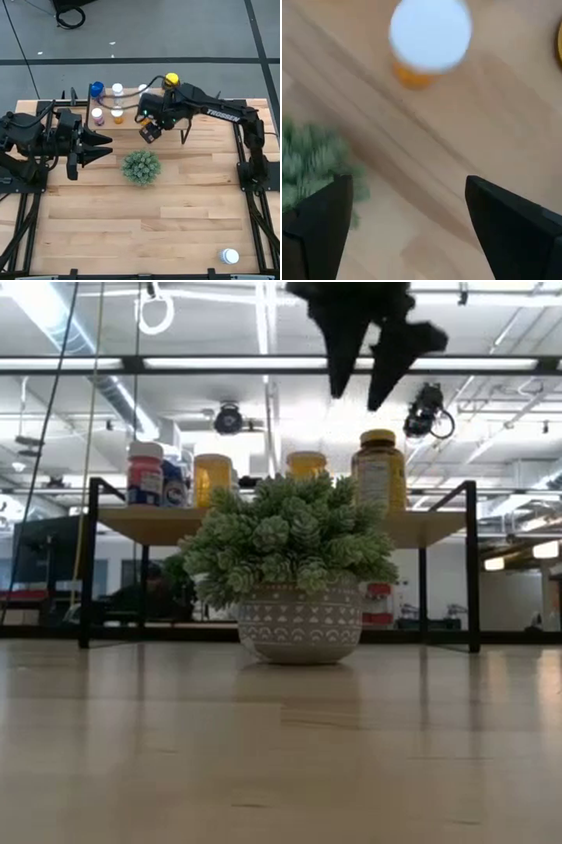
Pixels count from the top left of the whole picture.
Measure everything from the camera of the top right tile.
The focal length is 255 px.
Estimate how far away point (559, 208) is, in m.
0.210
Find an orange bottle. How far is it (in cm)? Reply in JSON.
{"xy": [429, 35], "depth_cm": 14.1}
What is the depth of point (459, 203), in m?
0.357
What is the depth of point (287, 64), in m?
0.352
